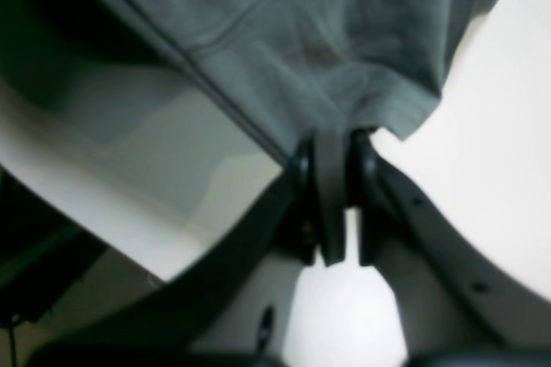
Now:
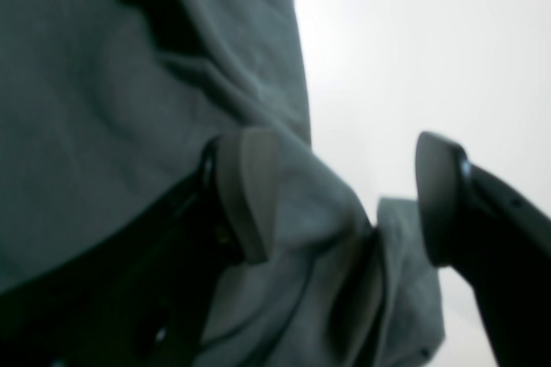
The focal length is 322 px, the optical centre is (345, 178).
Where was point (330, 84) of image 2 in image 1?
out of view
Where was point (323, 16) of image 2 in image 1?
out of view
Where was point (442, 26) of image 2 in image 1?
out of view
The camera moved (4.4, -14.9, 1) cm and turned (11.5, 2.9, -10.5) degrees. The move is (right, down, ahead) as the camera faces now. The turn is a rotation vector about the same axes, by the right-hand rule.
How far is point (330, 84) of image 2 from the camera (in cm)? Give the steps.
Match in image 1: out of view, so can't triangulate
Estimated depth: about 19.1 cm
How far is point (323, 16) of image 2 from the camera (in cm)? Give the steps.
Match in image 1: out of view, so can't triangulate
Estimated depth: about 18.8 cm
